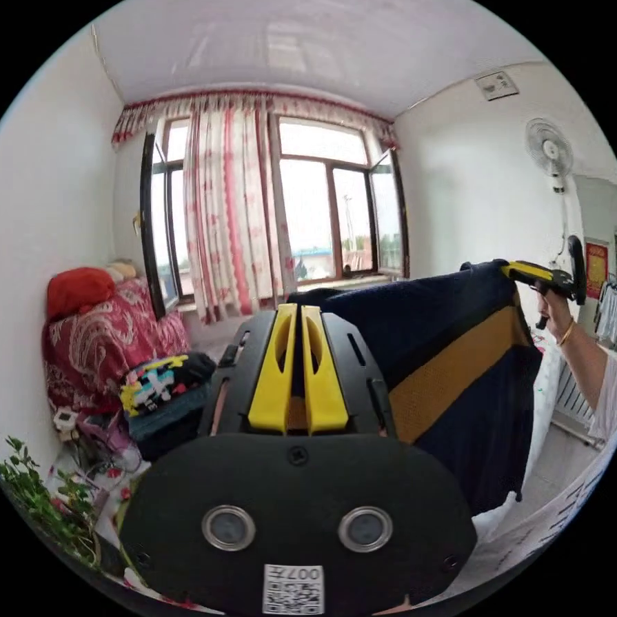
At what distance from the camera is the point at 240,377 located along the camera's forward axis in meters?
0.07

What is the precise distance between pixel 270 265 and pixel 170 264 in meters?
0.94

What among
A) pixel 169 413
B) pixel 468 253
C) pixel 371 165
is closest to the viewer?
pixel 169 413

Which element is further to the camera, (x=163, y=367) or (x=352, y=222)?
(x=352, y=222)

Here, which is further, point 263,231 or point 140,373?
point 263,231

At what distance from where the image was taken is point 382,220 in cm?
199.4

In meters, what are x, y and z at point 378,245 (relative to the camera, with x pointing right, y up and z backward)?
(0.846, 0.752, -2.183)

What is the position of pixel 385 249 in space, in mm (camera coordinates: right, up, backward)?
(895, 670, -2074)

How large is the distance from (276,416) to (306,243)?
195.3 cm

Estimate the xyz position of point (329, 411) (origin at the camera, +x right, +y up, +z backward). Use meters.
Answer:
(0.008, -0.038, -0.065)

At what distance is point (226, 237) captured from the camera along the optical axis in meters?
1.42

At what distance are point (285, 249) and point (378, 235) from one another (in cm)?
122.5

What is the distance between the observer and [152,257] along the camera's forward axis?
3.169ft

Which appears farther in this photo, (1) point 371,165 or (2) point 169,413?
(1) point 371,165

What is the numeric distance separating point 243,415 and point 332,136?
2.56 meters

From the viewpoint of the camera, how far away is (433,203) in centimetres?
162.5

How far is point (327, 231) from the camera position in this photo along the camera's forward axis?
1.95 meters

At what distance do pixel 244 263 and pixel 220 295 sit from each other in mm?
330

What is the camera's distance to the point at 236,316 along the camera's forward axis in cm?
156.2

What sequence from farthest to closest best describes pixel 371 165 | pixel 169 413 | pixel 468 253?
1. pixel 371 165
2. pixel 468 253
3. pixel 169 413

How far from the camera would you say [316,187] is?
1.78 m

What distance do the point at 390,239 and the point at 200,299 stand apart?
2.00 m

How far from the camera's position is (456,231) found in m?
1.50
